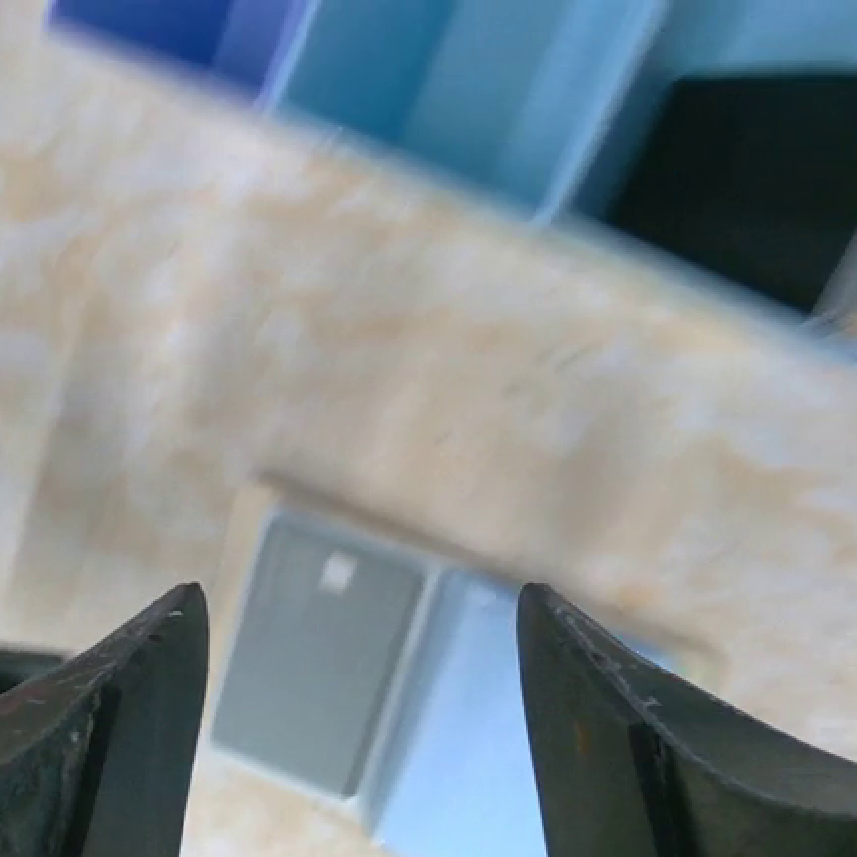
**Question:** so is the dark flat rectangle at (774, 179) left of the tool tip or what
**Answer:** no

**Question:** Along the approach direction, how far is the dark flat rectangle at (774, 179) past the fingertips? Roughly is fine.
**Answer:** 12 cm

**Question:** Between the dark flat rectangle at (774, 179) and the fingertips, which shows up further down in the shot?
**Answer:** the fingertips

